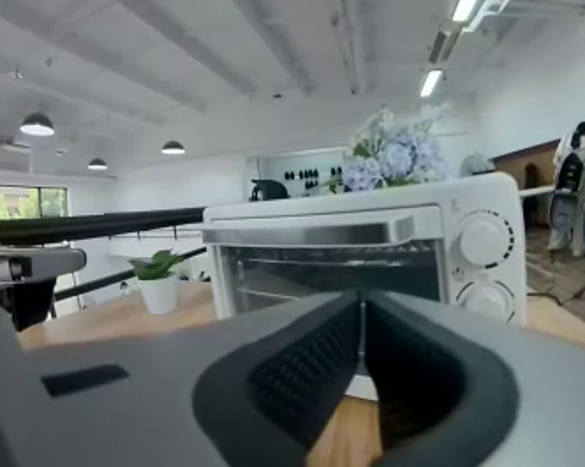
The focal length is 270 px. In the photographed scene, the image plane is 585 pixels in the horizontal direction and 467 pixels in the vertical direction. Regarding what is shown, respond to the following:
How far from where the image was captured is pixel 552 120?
7.648 feet

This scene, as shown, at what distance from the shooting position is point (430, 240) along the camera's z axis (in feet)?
0.808

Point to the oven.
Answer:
(365, 245)

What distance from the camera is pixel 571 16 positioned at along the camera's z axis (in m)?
1.286

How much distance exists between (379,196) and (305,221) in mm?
96

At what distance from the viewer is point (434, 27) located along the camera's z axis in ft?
9.266

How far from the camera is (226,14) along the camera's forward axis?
3187 millimetres

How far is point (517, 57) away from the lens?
8.709 feet

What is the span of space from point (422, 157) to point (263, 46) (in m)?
5.005

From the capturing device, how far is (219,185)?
668.9cm

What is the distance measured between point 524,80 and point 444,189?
487.2 centimetres

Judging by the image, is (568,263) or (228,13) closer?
(568,263)

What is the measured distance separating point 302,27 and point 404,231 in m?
4.474

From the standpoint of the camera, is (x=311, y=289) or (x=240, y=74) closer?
(x=311, y=289)

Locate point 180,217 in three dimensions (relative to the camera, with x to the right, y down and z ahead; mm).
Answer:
(-586, -66, 1428)

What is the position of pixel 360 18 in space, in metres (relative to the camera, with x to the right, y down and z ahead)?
(0.800, -2.995, 2.860)

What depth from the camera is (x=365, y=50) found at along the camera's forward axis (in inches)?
150.85

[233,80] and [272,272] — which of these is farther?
[233,80]
